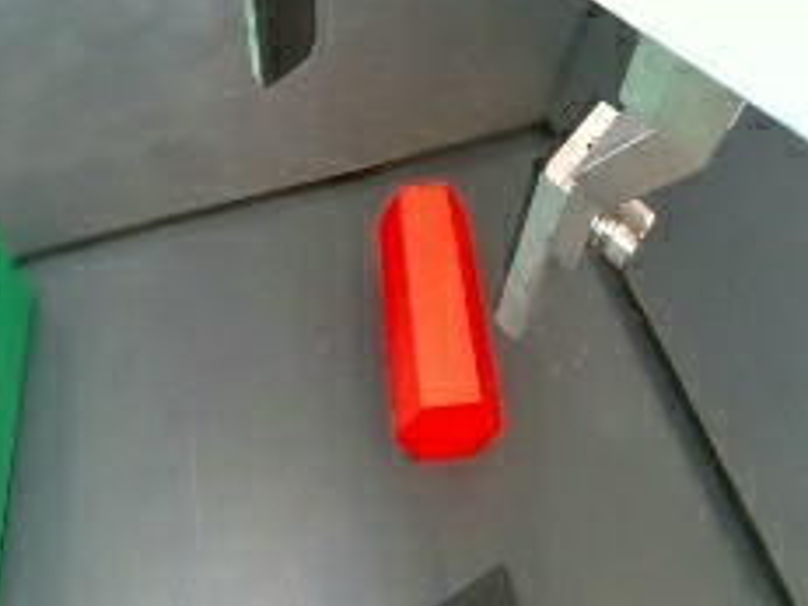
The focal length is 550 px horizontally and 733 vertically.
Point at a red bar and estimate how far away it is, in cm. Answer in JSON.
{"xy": [442, 383], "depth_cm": 24.4}
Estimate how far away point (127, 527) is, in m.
0.267
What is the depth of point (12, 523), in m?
0.271
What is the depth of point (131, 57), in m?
0.332
